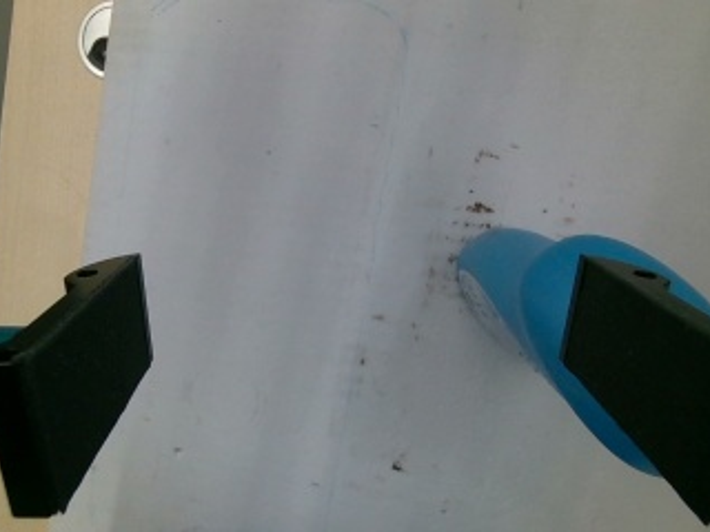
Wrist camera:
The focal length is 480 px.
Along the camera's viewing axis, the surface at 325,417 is 322 millimetres out.
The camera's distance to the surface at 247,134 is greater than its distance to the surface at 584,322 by 208 millimetres.
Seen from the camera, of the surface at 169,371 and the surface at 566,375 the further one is the surface at 169,371.
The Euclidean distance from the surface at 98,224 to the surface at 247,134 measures 121 millimetres.
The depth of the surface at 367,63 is 308 millimetres.
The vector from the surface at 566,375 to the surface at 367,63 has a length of 232 millimetres.
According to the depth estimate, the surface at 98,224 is 318 millimetres from the camera.
